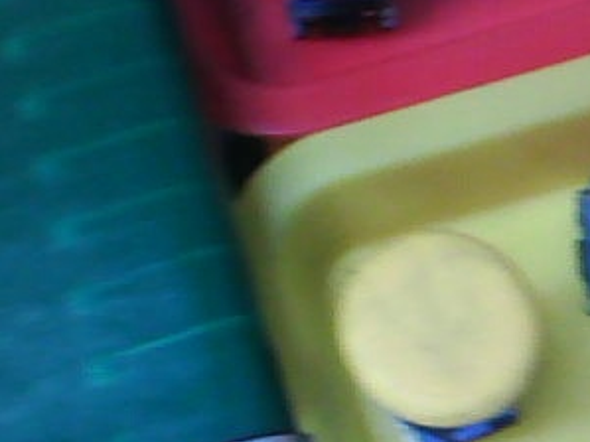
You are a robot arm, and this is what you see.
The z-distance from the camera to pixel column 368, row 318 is 18.4 cm.
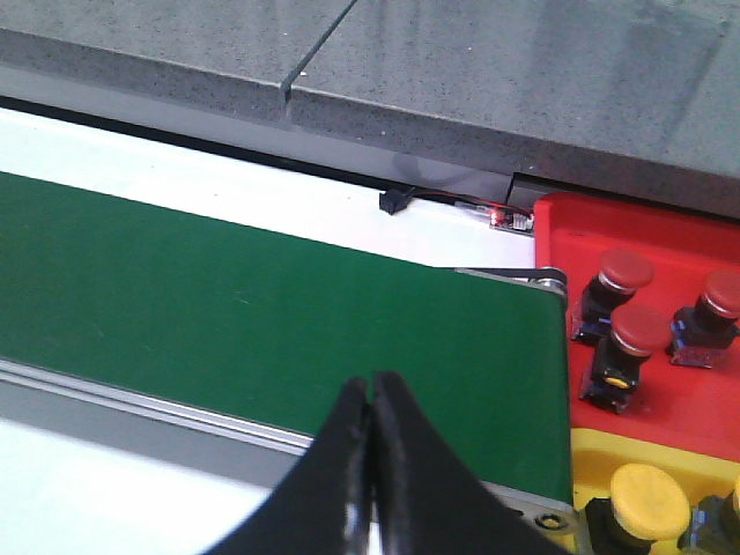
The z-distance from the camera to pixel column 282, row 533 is 6.5 cm.
